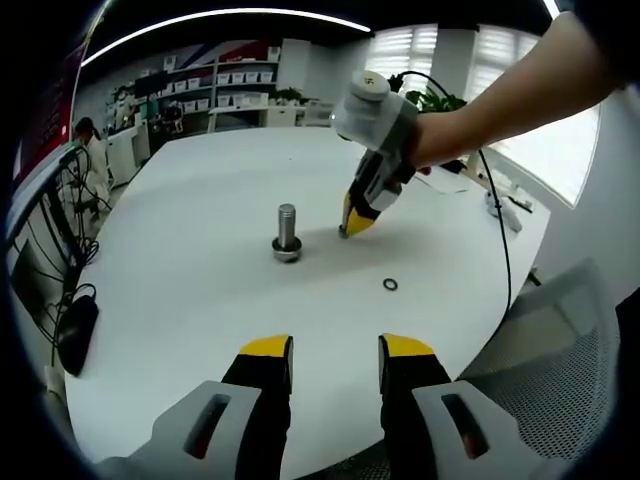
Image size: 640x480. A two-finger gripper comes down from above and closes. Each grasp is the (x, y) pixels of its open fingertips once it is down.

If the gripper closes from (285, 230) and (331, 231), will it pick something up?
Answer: No

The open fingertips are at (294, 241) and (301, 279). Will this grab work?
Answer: No

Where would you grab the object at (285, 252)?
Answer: [[258, 235], [313, 229]]

